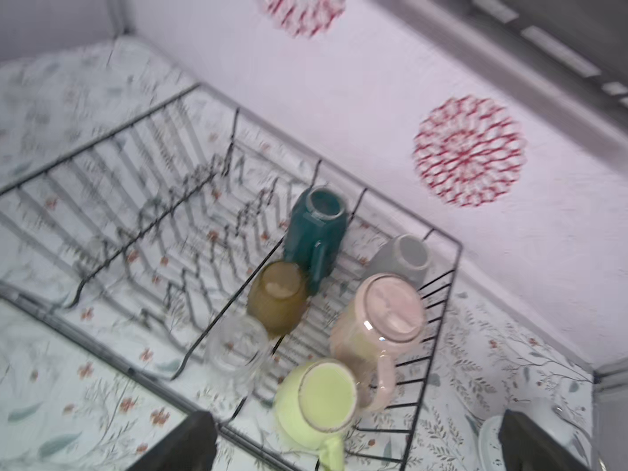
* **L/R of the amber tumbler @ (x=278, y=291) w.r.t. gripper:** left
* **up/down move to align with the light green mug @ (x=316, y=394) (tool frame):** 0.14 meters down
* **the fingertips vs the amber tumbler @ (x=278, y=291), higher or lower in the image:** lower
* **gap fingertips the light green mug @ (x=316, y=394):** 0.20 meters
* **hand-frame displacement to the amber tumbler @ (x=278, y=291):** 0.09 meters left, 0.09 meters down, 0.23 meters forward
